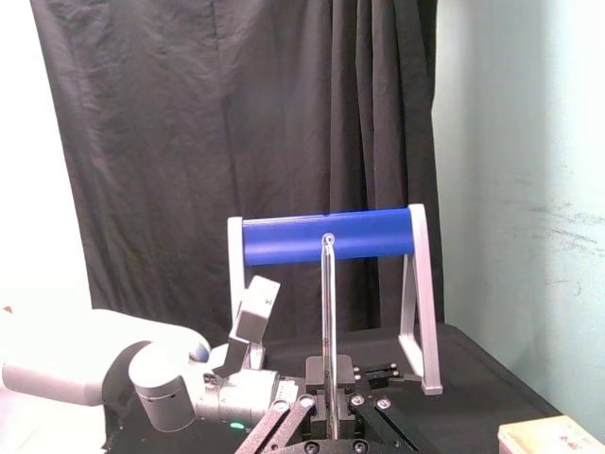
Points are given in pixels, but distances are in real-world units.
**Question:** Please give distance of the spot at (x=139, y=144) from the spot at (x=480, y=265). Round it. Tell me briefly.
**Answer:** Best guess: 1.2 m.

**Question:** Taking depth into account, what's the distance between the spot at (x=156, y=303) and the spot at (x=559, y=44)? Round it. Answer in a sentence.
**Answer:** My estimate is 1.5 m.

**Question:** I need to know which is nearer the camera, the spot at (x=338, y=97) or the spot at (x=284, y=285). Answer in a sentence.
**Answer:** The spot at (x=338, y=97) is closer.

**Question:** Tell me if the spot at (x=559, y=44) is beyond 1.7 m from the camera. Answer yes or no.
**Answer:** No.

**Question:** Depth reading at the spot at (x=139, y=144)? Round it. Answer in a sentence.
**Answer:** Its depth is about 1.3 m.

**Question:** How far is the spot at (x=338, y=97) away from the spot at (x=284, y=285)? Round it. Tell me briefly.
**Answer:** Roughly 0.6 m.

